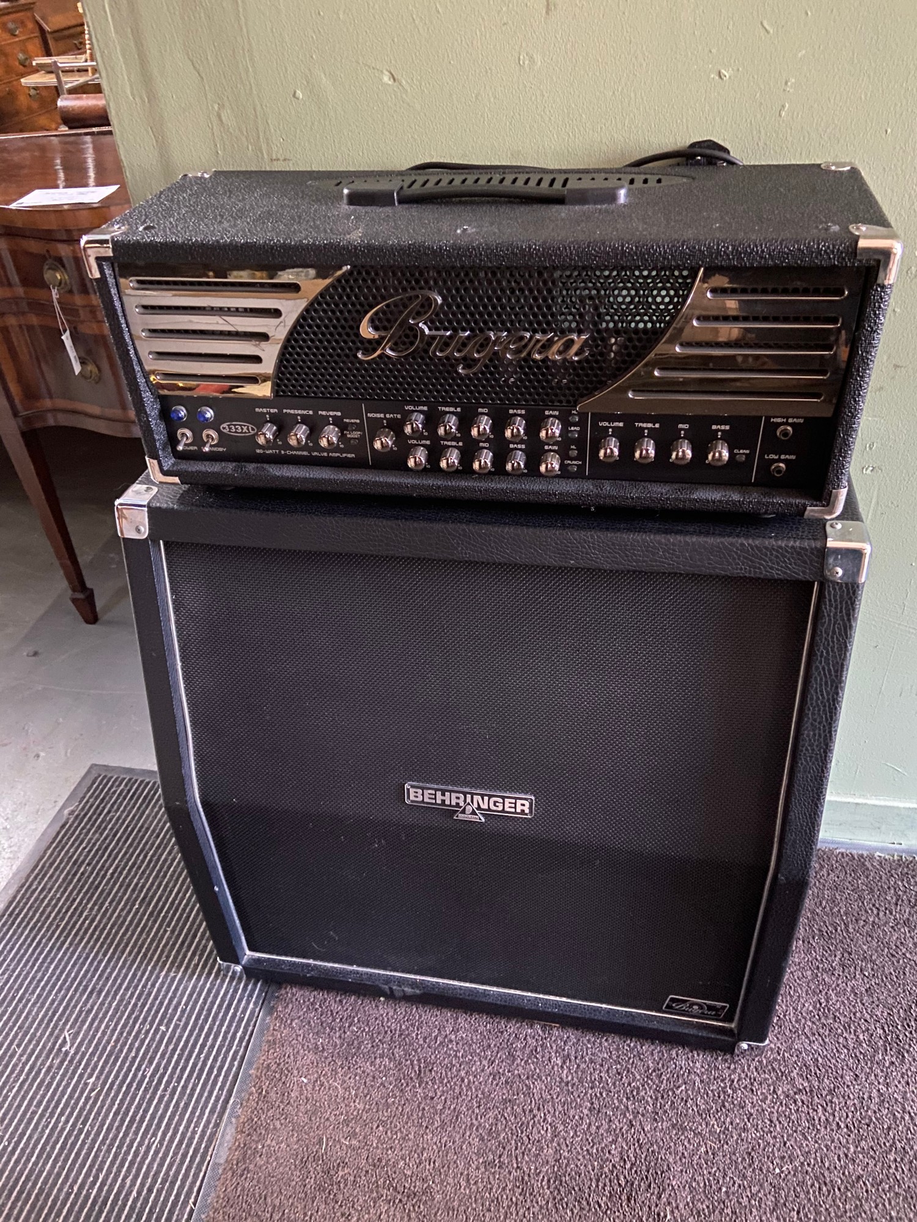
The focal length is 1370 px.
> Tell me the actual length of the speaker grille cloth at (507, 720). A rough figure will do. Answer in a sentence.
The true length of the speaker grille cloth at (507, 720), not its pixel size, is 2 feet.
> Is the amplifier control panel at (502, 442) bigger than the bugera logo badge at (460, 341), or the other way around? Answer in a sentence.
Physically, out of the bugera logo badge at (460, 341) and the amplifier control panel at (502, 442), the larger is the amplifier control panel.
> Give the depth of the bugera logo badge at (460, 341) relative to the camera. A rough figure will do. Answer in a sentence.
The z-distance from the camera to the bugera logo badge at (460, 341) is 4 feet.
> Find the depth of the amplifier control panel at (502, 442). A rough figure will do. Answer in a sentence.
Relative to the camera, the amplifier control panel at (502, 442) sits at a depth of 4 feet.
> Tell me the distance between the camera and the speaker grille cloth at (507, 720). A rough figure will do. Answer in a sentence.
The image puts the speaker grille cloth at (507, 720) at a depth of 5 feet.
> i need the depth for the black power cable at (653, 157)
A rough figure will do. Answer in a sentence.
The black power cable at (653, 157) is at a depth of 5 feet.
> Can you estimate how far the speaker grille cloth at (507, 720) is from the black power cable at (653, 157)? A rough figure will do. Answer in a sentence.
The black power cable at (653, 157) and the speaker grille cloth at (507, 720) sit about 2 feet from each other.
